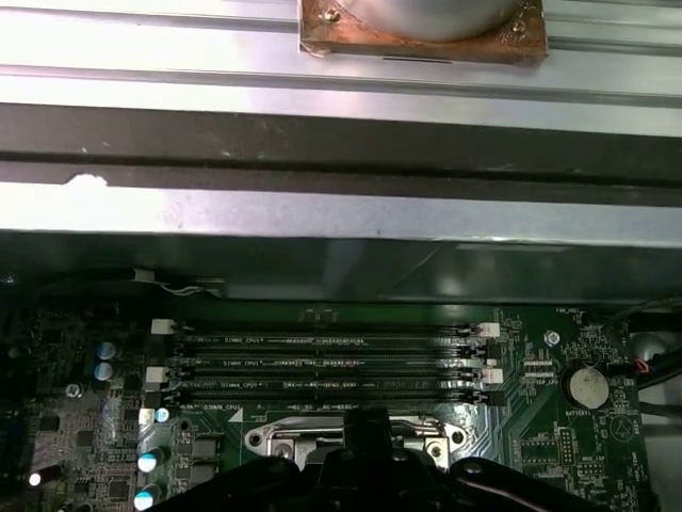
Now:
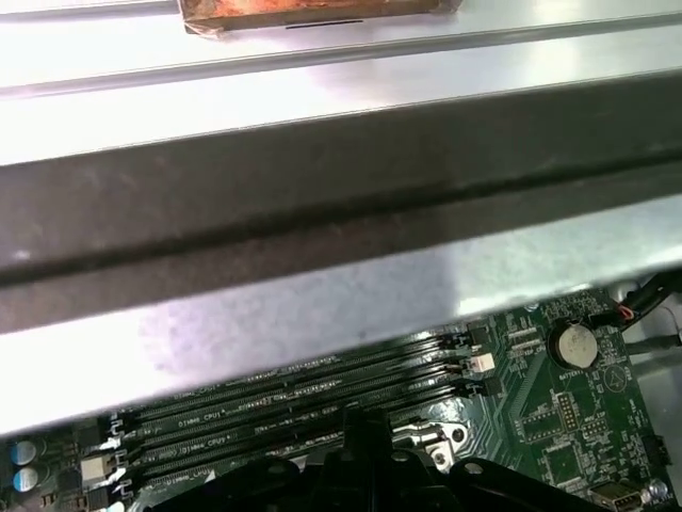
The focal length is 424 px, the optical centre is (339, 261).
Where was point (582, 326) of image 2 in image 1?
[597, 371]
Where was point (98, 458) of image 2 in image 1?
[160, 367]
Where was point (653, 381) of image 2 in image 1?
[663, 445]
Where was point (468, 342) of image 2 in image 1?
[484, 356]
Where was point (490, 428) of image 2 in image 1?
[489, 440]
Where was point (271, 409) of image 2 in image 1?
[300, 369]
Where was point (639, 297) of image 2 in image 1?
[665, 360]
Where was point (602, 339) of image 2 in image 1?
[616, 389]
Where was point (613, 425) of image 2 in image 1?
[610, 471]
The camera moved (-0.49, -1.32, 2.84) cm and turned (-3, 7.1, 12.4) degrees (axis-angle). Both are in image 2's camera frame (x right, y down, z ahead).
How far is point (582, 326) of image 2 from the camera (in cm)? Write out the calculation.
In image 1: (597, 371)
Lens distortion: small
With the camera's turn undone = (597, 371) rotated by (3, -7.1, -12.4) degrees = (542, 293)
Disparity in x = 542 - 582 = -40 px
Pixels from centre = 542 - 339 = 203 px
Depth = (focal length * move right - pixels from centre * move ahead) / disparity = (424 * (-0.49) - 203 * 2.84) / (-40) = (-207.76 - 576.52) / (-40) = -784.28 / (-40) = 19.6 cm
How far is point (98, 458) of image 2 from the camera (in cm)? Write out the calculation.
In image 1: (160, 367)
Lens distortion: small
With the camera's turn undone = (160, 367) rotated by (3, -7.1, -12.4) degrees = (124, 393)
Disparity in y = 393 - 458 = -65 px
Pixels from centre = 393 - 261 = 132 px
Depth = (focal length * move down - pixels from centre * move ahead) / disparity = (424 * (-1.32) - 132 * 2.84) / (-65) = (-559.68 - 374.88) / (-65) = -934.56 / (-65) = 14.4 cm
